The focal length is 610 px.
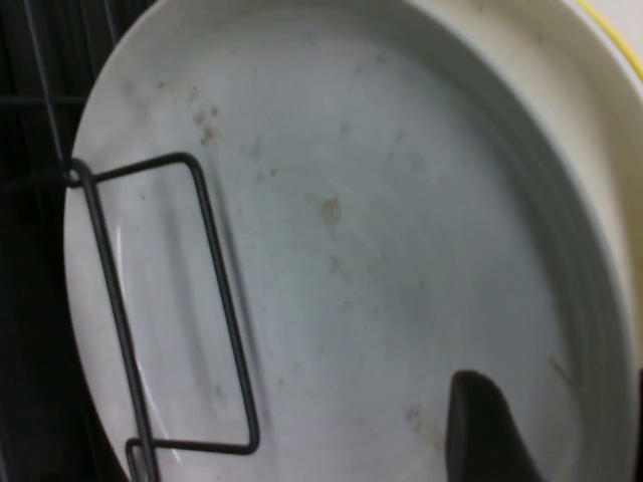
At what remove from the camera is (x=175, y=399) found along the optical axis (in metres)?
0.220

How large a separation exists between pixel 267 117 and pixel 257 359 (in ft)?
0.257

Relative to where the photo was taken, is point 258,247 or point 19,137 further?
point 19,137

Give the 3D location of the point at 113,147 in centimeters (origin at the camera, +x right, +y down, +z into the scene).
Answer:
(-6.7, -3.4, 20.4)

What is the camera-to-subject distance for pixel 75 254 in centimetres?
22.5

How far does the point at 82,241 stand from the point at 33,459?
85mm

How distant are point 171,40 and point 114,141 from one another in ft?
0.149

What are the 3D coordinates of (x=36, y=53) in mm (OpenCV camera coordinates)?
(-110, -78, 244)

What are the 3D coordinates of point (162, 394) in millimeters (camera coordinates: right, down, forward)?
(-55, 54, 223)

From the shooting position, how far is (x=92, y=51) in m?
0.259

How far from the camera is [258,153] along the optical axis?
0.180m

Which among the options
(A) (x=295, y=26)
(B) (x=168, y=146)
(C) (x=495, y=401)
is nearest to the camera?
(C) (x=495, y=401)

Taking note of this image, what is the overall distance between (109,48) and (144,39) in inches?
4.05

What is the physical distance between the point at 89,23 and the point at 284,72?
5.37 inches

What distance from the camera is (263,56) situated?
0.166m

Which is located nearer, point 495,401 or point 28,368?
point 495,401

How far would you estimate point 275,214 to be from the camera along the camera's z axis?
183mm

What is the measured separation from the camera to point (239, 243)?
0.193m

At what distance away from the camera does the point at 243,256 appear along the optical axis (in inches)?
7.62

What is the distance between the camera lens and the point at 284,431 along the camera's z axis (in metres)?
0.198

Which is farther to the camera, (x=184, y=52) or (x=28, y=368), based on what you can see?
(x=28, y=368)

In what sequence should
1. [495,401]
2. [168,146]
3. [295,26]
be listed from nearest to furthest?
[495,401] < [295,26] < [168,146]

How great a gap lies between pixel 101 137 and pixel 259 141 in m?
0.060
